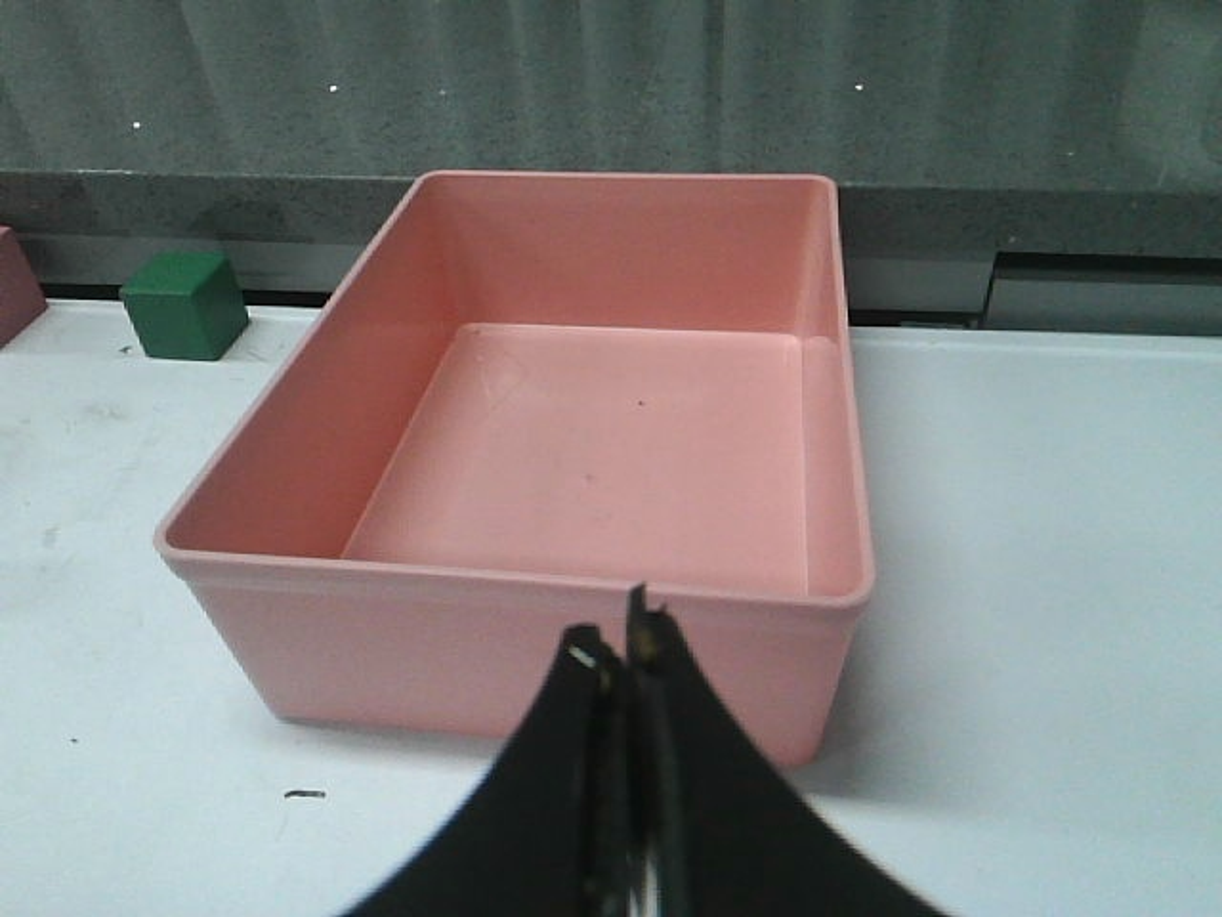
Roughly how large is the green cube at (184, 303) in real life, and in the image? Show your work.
Real span ≈ 7.6 cm
Edge pixels: (164, 252), (207, 360)
Span in pixels = √((207 - 164)² + (360 - 252)²) = 116 px
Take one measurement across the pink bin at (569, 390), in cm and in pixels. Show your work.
Real span ≈ 23.7 cm
Edge pixels: (209, 462), (862, 470)
Span in pixels = √((862 - 209)² + (470 - 462)²) = 653 px
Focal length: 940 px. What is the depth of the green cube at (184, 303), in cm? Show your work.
Distance from the camera = focal length · real span / span in pixels = 940 · 7.6 / 116 = 61.6 cm
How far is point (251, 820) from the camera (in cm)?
34.8
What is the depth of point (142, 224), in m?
0.618
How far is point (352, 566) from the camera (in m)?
0.305
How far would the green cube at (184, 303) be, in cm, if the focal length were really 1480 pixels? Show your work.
Distance from the camera = focal length · real span / span in pixels = 1480 · 7.6 / 116 = 97.0 cm
